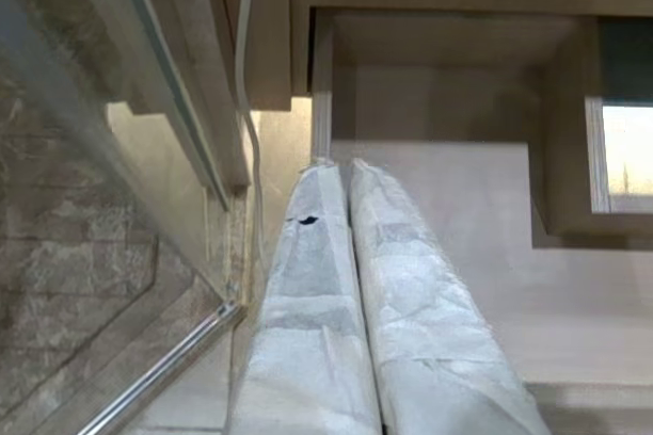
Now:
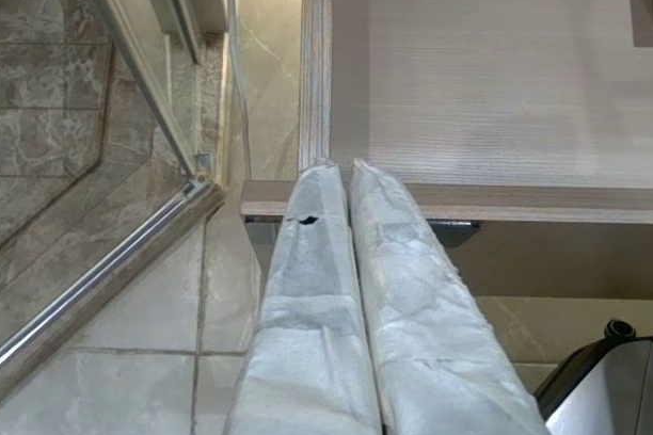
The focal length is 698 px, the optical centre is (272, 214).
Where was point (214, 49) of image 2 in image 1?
[240, 199]
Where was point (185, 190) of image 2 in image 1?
[219, 311]
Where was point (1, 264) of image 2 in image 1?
[80, 362]
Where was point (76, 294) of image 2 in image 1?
[138, 388]
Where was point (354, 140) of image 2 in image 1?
hidden
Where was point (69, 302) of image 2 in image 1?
[134, 394]
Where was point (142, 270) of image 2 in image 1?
[185, 366]
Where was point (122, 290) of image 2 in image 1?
[170, 382]
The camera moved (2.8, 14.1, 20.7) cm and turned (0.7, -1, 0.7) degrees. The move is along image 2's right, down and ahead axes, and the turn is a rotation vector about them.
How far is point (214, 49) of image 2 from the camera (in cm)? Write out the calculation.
Match in image 1: (240, 199)
Lens distortion: small
With the camera's turn undone = (240, 199) rotated by (-0.7, 1, -0.7) degrees = (252, 208)
Disparity in y = 208 − 49 = 159 px
Pixels from centre = 208 − 214 = -6 px
Depth = (focal length × move down − pixels from centre × move ahead) ÷ disparity = (698 × 14.1 − (-6) × 20.7) ÷ 159 = (9841.8 − (-124.2)) ÷ 159 = 9966 ÷ 159 = 62.7 cm
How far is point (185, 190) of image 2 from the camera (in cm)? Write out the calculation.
Match in image 1: (219, 311)
Lens distortion: small
With the camera's turn undone = (219, 311) rotated by (-0.7, 1, -0.7) degrees = (232, 320)
Disparity in y = 320 − 190 = 130 px
Pixels from centre = 320 − 214 = 106 px
Depth = (focal length × move down − pixels from centre × move ahead) ÷ disparity = (698 × 14.1 − 106 × 20.7) ÷ 130 = (9841.8 − 2194.2) ÷ 130 = 7647.6 ÷ 130 = 58.8 cm
